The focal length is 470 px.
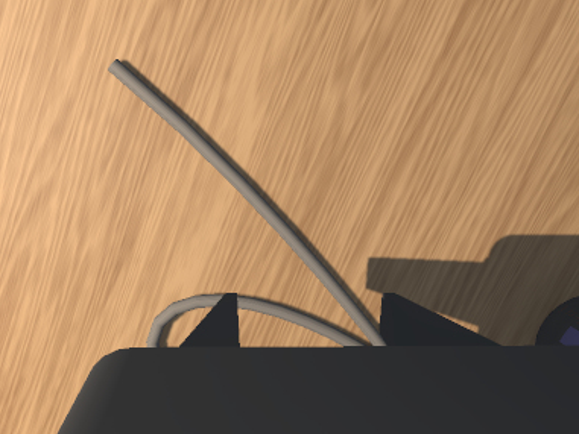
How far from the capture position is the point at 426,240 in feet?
0.80

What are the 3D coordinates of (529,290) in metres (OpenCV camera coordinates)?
(0.124, 0.039, 0.258)

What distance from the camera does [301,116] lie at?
223 mm

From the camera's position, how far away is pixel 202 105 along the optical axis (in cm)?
21.6

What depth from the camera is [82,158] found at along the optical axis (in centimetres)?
21.4

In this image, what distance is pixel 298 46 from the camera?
21.6cm

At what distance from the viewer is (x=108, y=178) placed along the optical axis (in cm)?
21.8

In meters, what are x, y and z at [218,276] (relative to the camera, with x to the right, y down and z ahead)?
(-0.037, 0.031, 0.235)

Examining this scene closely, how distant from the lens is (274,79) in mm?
218

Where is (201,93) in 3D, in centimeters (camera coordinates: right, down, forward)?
(-4.1, -5.7, 21.5)

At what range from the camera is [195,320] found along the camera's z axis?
239 mm

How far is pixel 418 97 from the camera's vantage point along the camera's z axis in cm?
22.8
